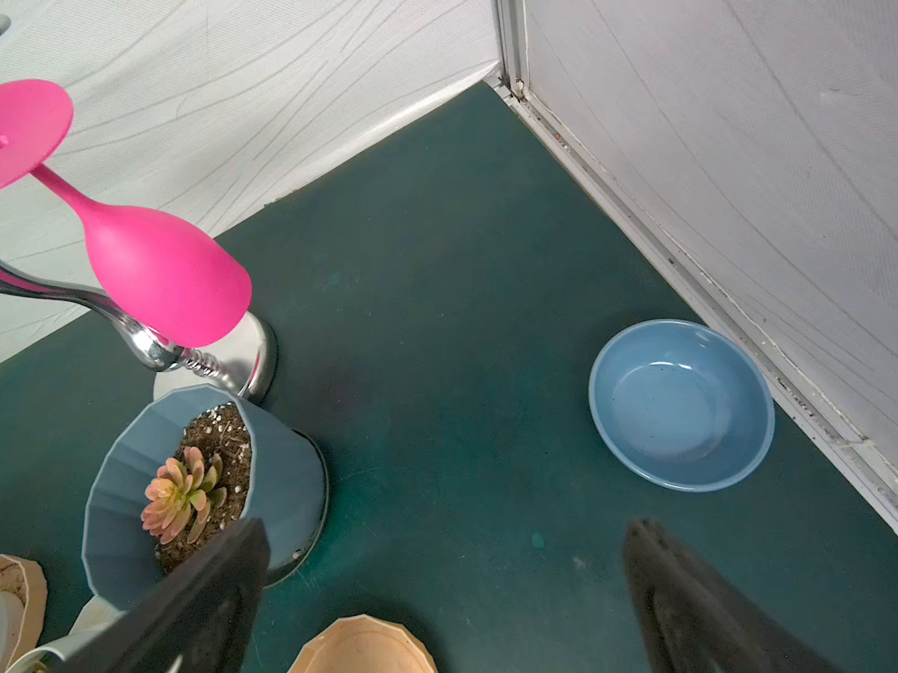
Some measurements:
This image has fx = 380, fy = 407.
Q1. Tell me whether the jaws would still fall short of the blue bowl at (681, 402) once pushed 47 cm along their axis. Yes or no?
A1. no

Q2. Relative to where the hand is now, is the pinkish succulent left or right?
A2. left

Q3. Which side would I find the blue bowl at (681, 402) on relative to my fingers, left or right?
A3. right

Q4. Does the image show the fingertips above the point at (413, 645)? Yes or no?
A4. yes

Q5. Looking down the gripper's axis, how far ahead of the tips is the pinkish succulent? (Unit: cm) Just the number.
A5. 13.6

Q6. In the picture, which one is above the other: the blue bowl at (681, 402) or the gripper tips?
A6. the blue bowl at (681, 402)

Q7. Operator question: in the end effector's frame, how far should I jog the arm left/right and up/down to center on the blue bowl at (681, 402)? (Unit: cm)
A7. 20.0 right, 9.9 down

